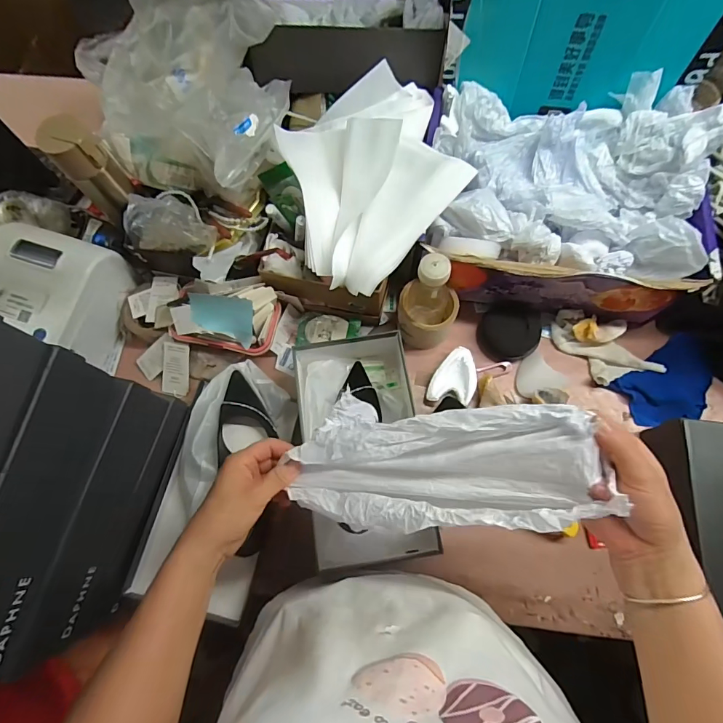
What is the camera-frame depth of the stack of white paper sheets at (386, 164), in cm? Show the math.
Edge pixels: (311, 270), (475, 168)
Real size across the view ≈ 27.6 cm
Size in pixels = √((475 - 311)² + (270 - 168)²) = 193 px
Focal length ≈ 410 px
Distance = focal length × real size / size in pixels = 410 × 27.6 / 193 = 58.6 cm
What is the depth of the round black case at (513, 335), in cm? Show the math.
Edge pixels: (476, 331), (542, 331)
Real size across the view ≈ 10.5 cm
Size in pixels = 542 - 476 = 66 px
Distance = focal length × real size / size in pixels = 410 × 10.5 / 66 = 65.2 cm
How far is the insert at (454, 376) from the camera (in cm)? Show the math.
Edge pixels: (464, 347), (464, 407)
Real size across the view ≈ 9.2 cm
Size in pixels = 407 - 347 = 60 px
Distance = focal length × real size / size in pixels = 410 × 9.2 / 60 = 62.9 cm
